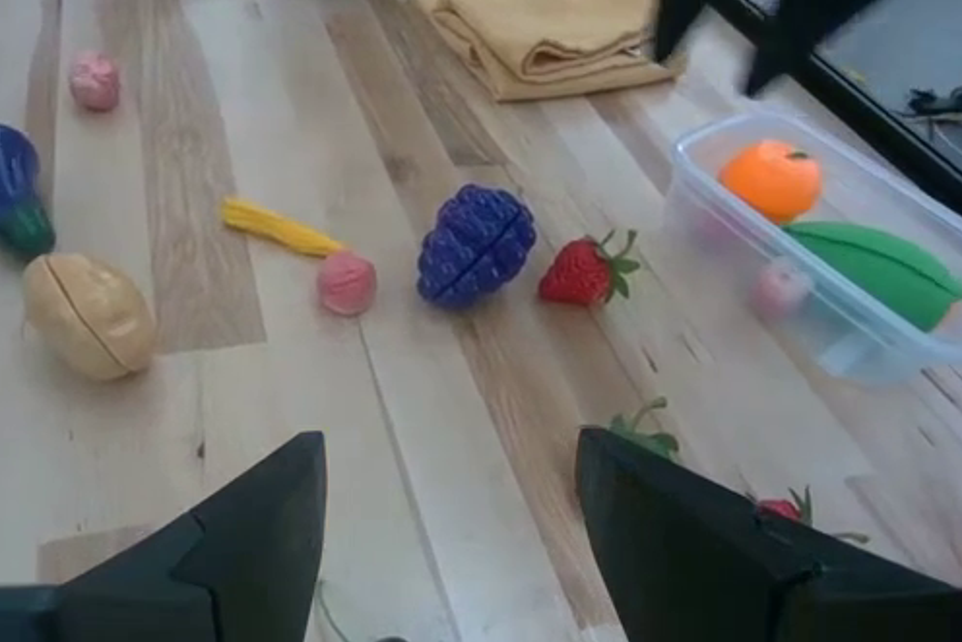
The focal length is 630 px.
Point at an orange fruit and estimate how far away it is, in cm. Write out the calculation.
Position in the image: (770, 181)
Edge pixels: (738, 151), (812, 204)
Size in pixels = sqrt((812 - 738)**2 + (204 - 151)**2) = 91 px
Physical size ~ 5.1 cm
Distance = focal length * physical size / size in pixels = 630 * 5.1 / 91 = 35.3 cm
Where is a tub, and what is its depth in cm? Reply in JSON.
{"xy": [858, 245], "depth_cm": 32.4}
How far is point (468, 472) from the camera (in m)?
0.258
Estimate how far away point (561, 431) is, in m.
0.278
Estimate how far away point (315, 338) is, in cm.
28.8
